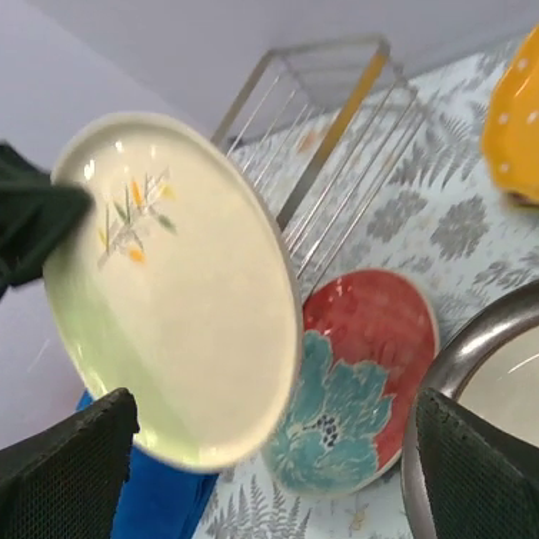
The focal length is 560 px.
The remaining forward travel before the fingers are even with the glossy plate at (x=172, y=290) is 145 millimetres.
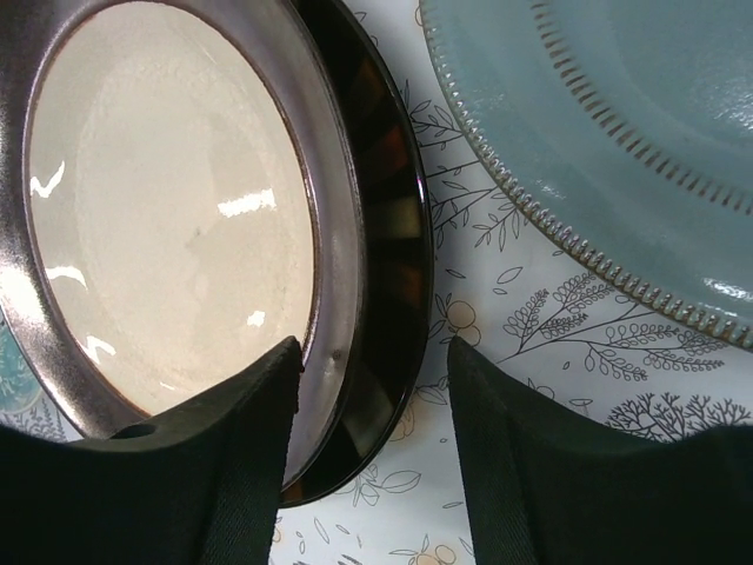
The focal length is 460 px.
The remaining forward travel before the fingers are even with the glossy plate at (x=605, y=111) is 24 millimetres.
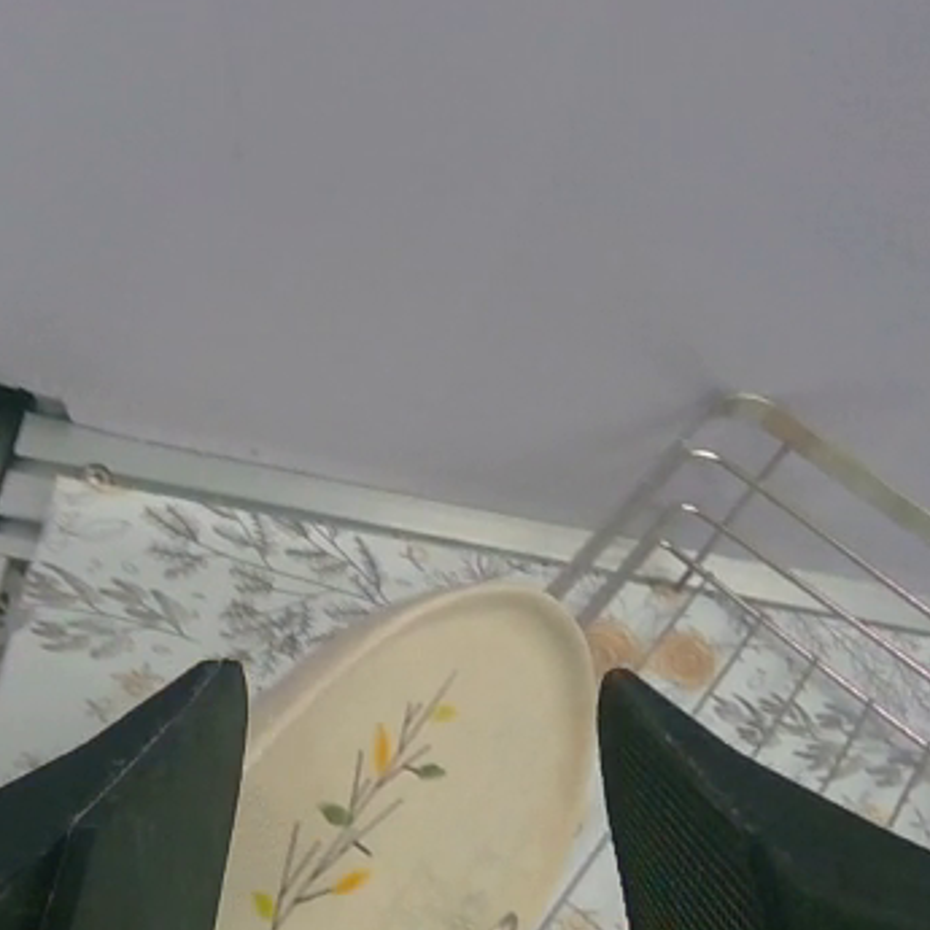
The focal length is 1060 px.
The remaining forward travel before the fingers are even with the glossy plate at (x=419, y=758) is 53 millimetres.
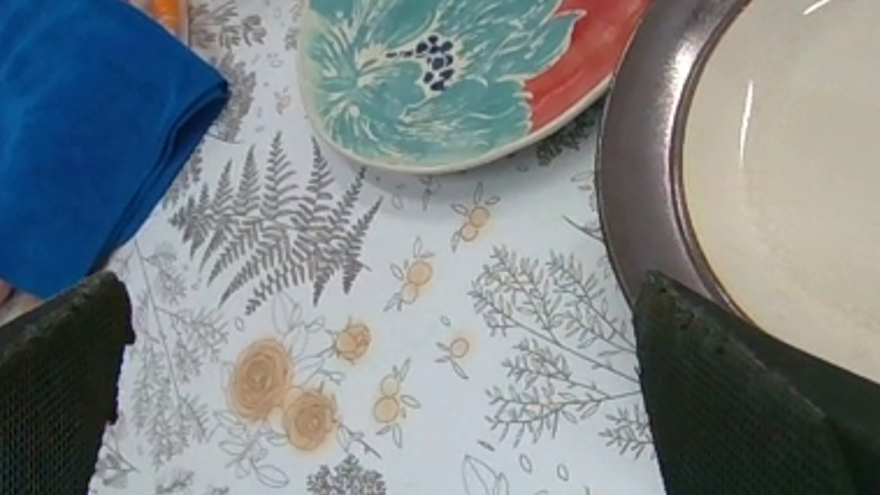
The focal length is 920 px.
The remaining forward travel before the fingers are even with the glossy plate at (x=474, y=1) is 268 millimetres.
